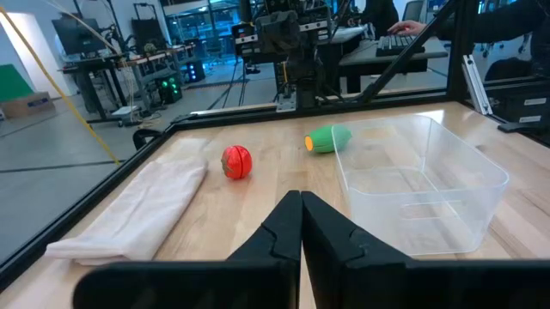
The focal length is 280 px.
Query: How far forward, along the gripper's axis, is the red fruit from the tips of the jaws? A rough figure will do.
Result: 32 centimeters
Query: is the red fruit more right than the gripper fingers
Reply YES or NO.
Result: NO
